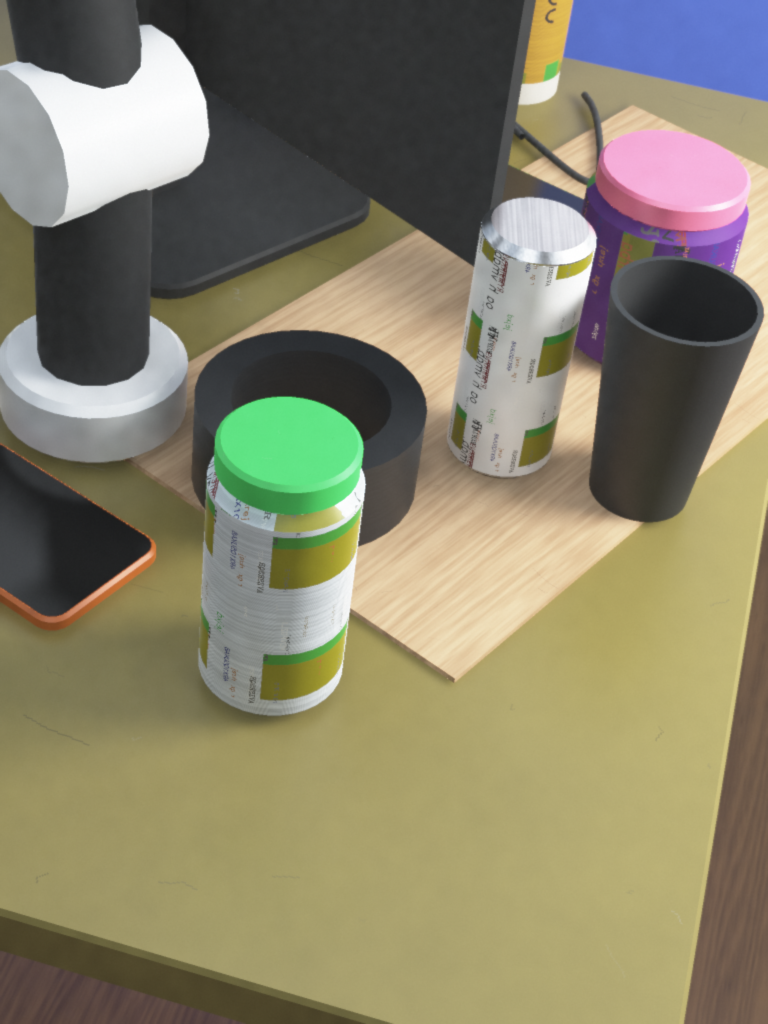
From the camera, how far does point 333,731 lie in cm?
75.3

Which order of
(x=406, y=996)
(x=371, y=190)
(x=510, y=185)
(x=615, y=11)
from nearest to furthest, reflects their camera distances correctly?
(x=406, y=996)
(x=371, y=190)
(x=510, y=185)
(x=615, y=11)

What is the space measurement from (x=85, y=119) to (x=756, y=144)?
56.6 centimetres

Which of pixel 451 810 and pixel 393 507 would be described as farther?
pixel 393 507

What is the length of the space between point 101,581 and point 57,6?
24.7cm

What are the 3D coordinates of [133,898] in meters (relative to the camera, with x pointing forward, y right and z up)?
(0.680, -0.096, -0.148)

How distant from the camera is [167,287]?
0.96 meters

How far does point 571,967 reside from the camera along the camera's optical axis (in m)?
0.68

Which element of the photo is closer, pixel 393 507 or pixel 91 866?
pixel 91 866

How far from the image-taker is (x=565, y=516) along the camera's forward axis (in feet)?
2.84

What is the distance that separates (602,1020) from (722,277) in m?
0.35

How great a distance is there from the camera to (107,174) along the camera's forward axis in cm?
75.9

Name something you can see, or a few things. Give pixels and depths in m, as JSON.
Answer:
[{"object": "cup", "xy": [666, 380], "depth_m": 0.802}]

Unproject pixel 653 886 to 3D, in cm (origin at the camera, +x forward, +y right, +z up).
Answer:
(70.9, 10.7, -14.9)

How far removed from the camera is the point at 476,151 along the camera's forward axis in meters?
0.85

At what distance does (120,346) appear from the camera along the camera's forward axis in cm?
83.9

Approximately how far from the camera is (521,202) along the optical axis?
0.82m

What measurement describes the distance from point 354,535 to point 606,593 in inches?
6.89
